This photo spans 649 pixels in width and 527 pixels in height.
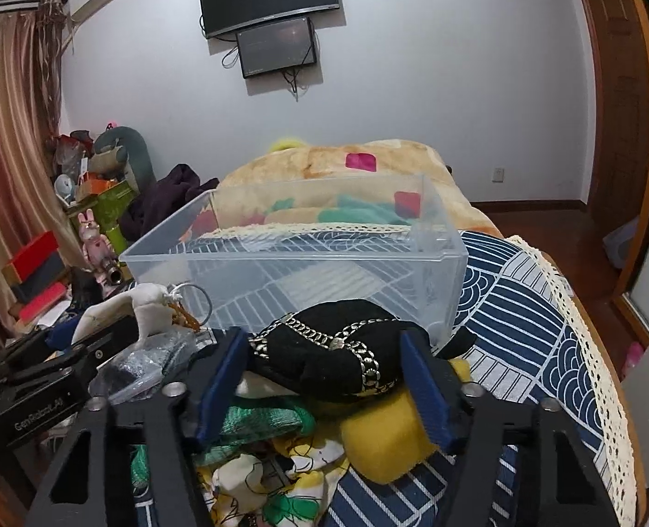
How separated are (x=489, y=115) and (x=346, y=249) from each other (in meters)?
1.597

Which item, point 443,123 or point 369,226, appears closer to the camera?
point 369,226

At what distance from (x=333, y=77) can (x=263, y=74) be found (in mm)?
370

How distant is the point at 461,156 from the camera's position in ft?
4.753

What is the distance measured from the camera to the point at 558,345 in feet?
0.465

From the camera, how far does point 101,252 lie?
87.1 cm

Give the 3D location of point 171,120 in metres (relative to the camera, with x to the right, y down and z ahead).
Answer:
(-0.911, -0.859, 1.378)

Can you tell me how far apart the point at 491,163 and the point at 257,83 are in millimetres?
1431

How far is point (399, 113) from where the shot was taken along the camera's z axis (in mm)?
1351

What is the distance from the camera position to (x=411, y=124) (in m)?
1.379

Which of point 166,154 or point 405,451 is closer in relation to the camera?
point 405,451

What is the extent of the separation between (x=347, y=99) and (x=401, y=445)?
5.083ft

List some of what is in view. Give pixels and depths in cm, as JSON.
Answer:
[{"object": "yellow sponge", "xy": [389, 438], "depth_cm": 9.6}, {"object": "printed yellow cloth", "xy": [274, 488], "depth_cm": 10.0}]

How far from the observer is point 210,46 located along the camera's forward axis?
114.2 centimetres

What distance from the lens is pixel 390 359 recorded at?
10.7 cm

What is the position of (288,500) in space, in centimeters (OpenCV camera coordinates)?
(-1.5, 10.0, 8.8)

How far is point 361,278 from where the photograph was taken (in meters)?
0.157

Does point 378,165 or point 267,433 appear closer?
point 267,433
